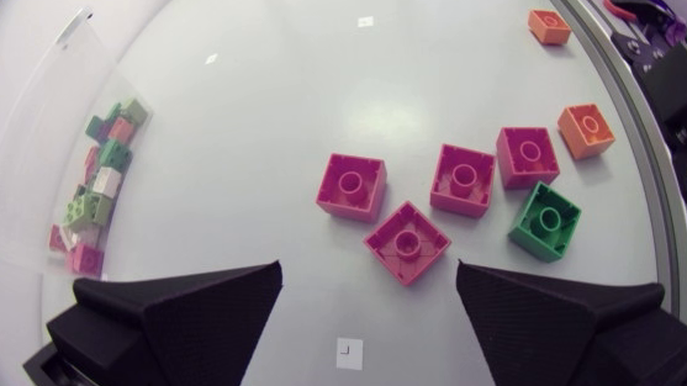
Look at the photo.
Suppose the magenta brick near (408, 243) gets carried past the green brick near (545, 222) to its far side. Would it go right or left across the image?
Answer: right
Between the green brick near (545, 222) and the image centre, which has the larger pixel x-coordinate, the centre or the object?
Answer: the object
